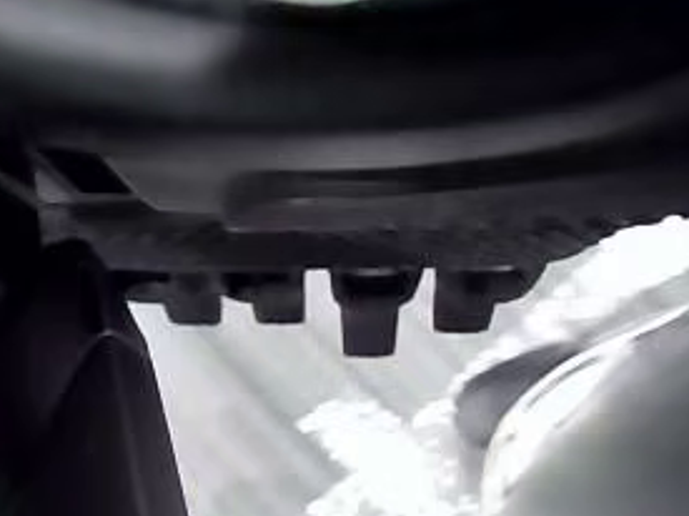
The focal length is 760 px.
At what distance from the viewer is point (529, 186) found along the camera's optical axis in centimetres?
6.5

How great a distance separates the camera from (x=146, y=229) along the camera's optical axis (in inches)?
3.07

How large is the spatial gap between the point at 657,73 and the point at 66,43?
3.7 centimetres

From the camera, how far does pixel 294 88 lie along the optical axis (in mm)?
51

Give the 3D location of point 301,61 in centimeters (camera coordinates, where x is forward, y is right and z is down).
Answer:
(5.1, -0.3, -1.2)

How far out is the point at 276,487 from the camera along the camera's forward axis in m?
0.546

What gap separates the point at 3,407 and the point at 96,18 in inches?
1.00

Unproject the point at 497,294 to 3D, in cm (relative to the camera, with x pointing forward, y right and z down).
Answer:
(11.8, 2.3, 0.6)

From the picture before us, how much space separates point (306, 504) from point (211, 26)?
0.533m

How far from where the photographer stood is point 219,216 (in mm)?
68

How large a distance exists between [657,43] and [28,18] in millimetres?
39

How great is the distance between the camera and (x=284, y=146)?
0.178ft

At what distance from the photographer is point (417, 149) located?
56mm

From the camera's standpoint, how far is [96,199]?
0.071m

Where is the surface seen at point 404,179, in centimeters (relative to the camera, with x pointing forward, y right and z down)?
(6.0, 0.4, -0.6)

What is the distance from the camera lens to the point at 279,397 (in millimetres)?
557

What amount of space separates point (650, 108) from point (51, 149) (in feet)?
0.137

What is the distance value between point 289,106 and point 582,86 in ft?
0.062
